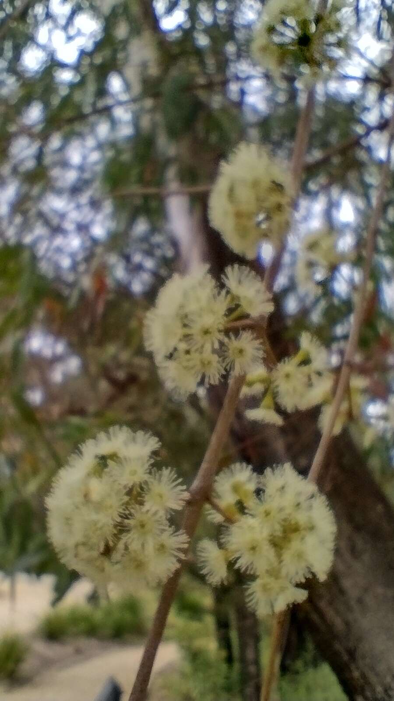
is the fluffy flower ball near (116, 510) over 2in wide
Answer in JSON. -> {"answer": false}
